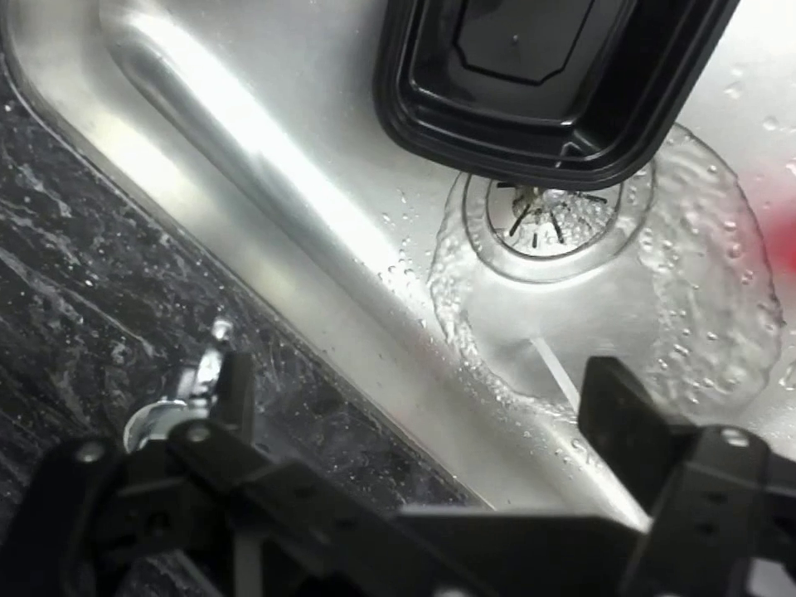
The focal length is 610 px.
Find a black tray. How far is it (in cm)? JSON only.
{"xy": [531, 88], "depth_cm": 33.6}
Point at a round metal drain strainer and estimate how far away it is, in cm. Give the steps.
Location: (546, 233)
Opposite edges: (468, 232), (642, 220)
Apparent size = sqrt((642 - 468)**2 + (232 - 220)**2) = 174 px
True size ~ 10.7 cm
Distance from the camera = focal length * true size / apparent size = 610 * 10.7 / 174 = 37.5 cm
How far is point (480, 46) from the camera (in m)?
0.33
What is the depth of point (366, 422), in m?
0.27
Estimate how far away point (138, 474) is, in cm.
11.1
